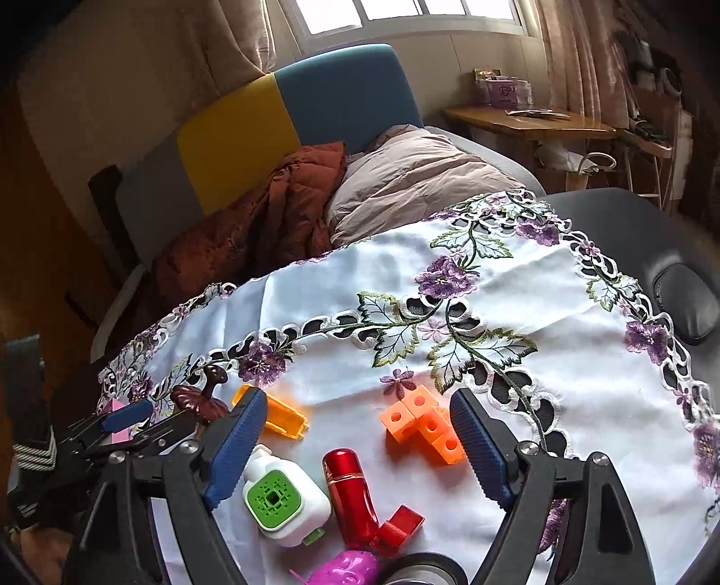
Query: how wide the orange block at (398, 419) is? Use millimeters. No need to be exact. Tell me briefly.
Result: Close to 20mm.
Query: Along the viewing direction, how far away is the orange block at (398, 419)? Use millimeters. No need to be exact. Tell me briefly.
Result: I'd estimate 187mm.
Query: I want to know how far the red tube at (351, 500) is from the camera. Use millimeters. No need to be exact. Tell me briefly.
Result: Roughly 148mm from the viewpoint.
